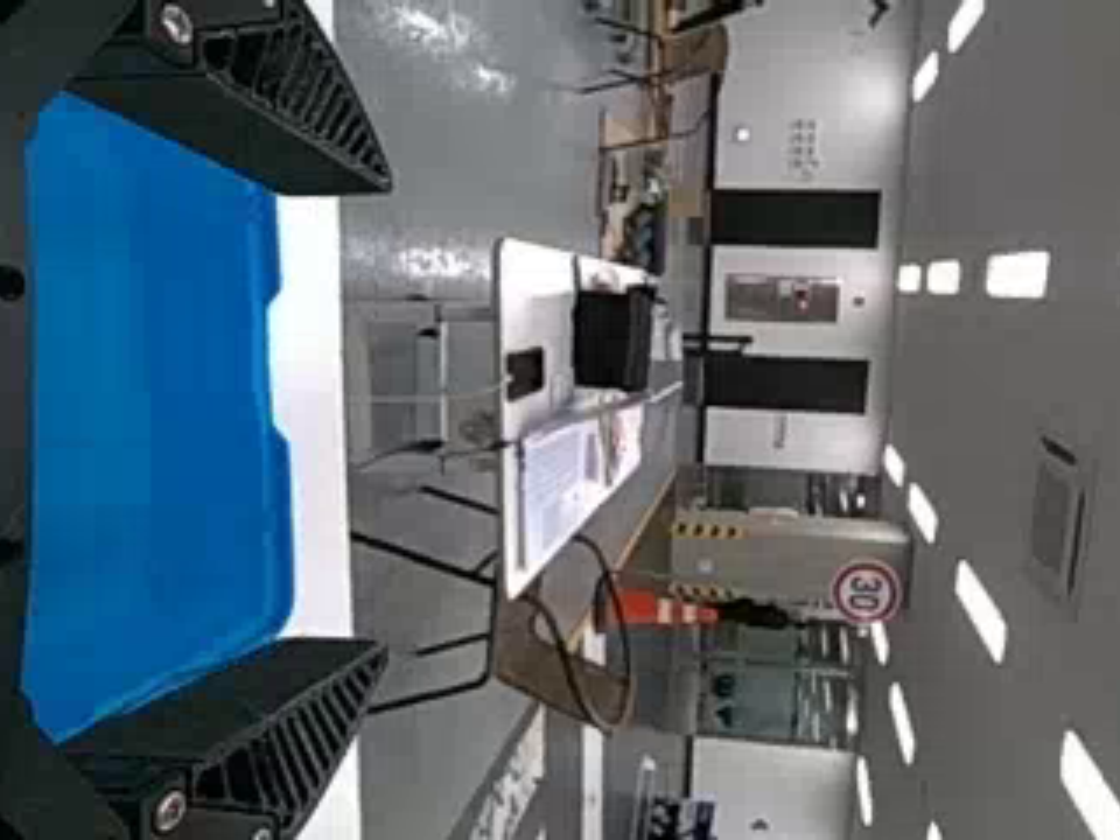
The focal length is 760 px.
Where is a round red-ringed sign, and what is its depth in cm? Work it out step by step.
Position in the image: (866, 582)
Edge pixels: (834, 591), (897, 591)
Size in pixels = 897 − 834 = 63 px
Physical size ≈ 40.9 cm
Distance from the camera = focal length × physical size ÷ size in pixels = 760 × 40.9 ÷ 63 = 493.4 cm
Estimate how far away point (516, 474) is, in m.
1.242
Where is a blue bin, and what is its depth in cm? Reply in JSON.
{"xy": [159, 526], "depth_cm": 44.2}
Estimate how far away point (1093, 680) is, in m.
3.638
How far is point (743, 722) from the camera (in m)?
10.669
